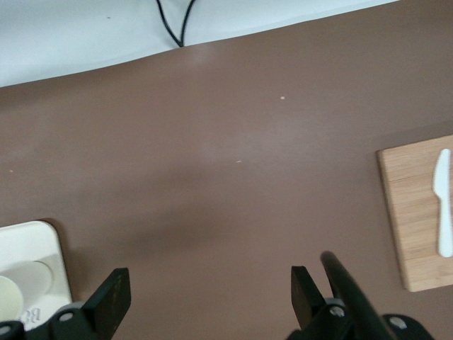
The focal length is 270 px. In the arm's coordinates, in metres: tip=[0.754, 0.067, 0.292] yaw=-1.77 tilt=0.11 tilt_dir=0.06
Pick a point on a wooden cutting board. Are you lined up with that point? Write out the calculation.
Wooden cutting board: at (414, 212)
Spot straight below the gripper: (225, 205)
Error right in the picture ≈ 0.308 m
Error up in the picture ≈ -0.015 m
Picture right, in the arm's axes = (cos(yaw), sin(yaw)) = (cos(-1.77), sin(-1.77)) = (-0.198, -0.980)
Picture up, in the arm's axes = (-sin(yaw), cos(yaw)) = (0.980, -0.198)
Move = error right × picture right + error up × picture up = 0.308 × (-0.198, -0.980) + (-0.015) × (0.980, -0.198) = (-0.076, -0.299) m
Goal = tip + move = (0.754, 0.067) + (-0.076, -0.299) = (0.678, -0.232) m
Length of the move = √((-0.076)² + (-0.299)²) = 0.309 m
Lined up (within 0.02 m)? 0.309 ≥ 0.02, so no
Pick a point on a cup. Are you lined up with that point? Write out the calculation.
Cup: at (32, 277)
Spot straight below the gripper: (225, 205)
Error right in the picture ≈ -0.319 m
Error up in the picture ≈ -0.116 m
Picture right, in the arm's axes = (cos(yaw), sin(yaw)) = (cos(-1.77), sin(-1.77)) = (-0.198, -0.980)
Picture up, in the arm's axes = (-sin(yaw), cos(yaw)) = (0.980, -0.198)
Move = error right × picture right + error up × picture up = -0.319 × (-0.198, -0.980) + (-0.116) × (0.980, -0.198) = (-0.051, 0.336) m
Goal = tip + move = (0.754, 0.067) + (-0.051, 0.336) = (0.703, 0.403) m
Length of the move = √((-0.051)² + 0.336²) = 0.340 m
Lined up (within 0.02 m)? 0.340 ≥ 0.02, so no
